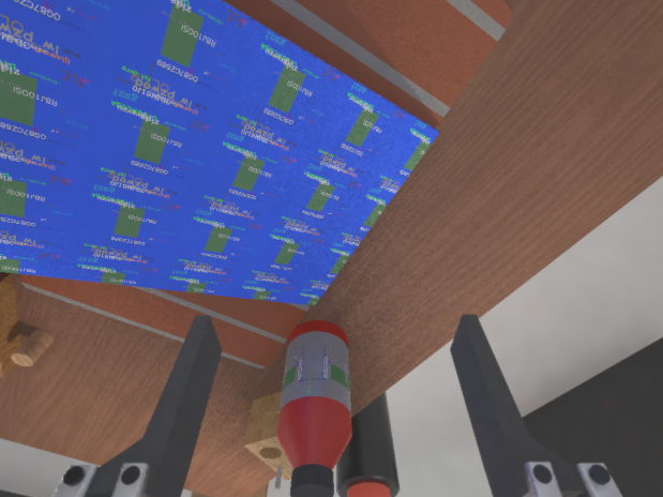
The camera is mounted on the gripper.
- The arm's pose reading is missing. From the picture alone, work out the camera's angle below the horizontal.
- 58°
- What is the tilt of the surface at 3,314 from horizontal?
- 90°
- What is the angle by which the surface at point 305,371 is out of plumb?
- 0°
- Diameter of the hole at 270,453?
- 1 inch
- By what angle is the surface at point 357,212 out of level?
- 23°
